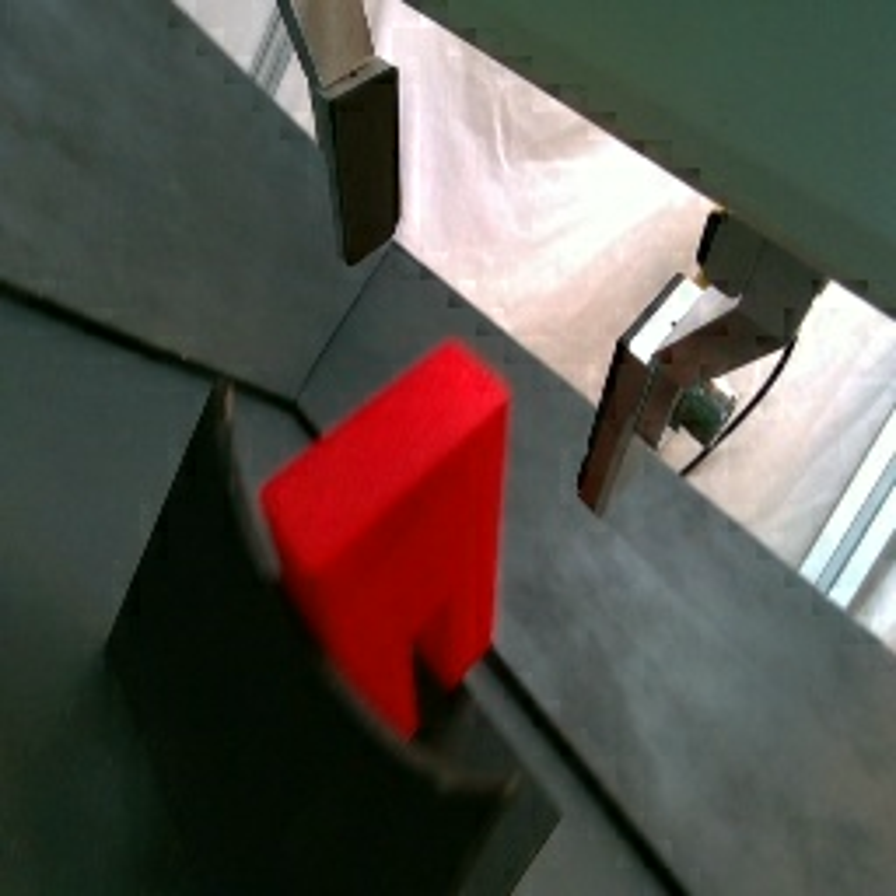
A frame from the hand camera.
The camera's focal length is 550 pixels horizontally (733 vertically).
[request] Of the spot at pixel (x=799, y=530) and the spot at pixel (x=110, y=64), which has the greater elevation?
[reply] The spot at pixel (x=799, y=530).
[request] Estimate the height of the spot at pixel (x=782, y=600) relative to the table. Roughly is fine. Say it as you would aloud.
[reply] Thirteen centimetres.
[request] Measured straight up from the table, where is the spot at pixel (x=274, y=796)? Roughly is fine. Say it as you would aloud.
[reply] Three centimetres.
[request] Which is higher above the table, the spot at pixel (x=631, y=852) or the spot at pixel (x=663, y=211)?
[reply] The spot at pixel (x=663, y=211).
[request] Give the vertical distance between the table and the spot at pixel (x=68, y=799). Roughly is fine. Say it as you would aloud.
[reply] Zero centimetres.
